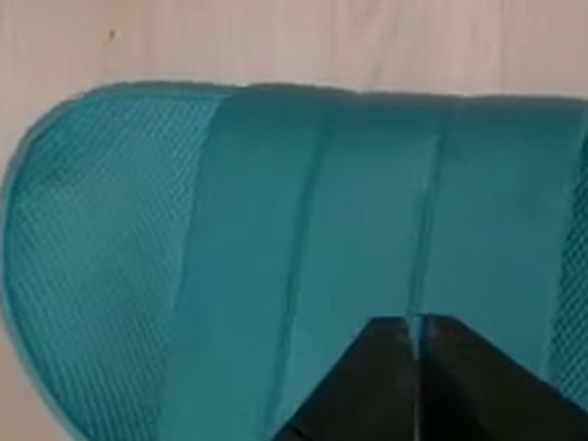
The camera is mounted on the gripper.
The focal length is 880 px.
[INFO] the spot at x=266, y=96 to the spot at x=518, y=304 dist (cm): 7
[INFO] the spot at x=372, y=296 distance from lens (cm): 16
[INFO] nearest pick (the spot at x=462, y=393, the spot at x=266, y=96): spot at x=462, y=393
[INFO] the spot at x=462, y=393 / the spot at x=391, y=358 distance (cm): 1
